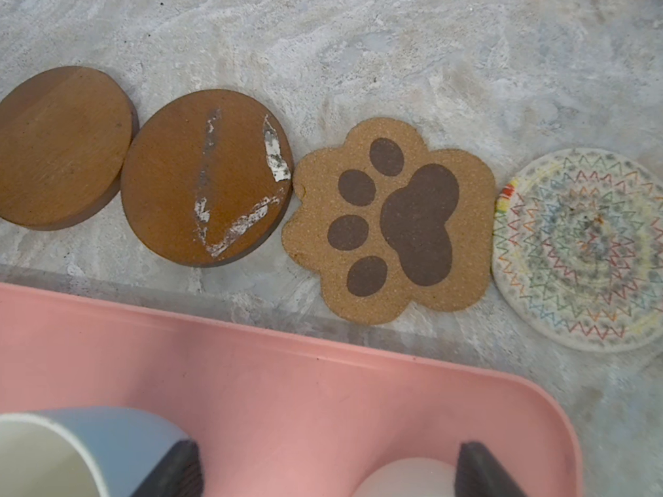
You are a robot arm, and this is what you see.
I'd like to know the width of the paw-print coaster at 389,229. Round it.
12 centimeters.
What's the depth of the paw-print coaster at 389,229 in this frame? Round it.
26 centimeters.
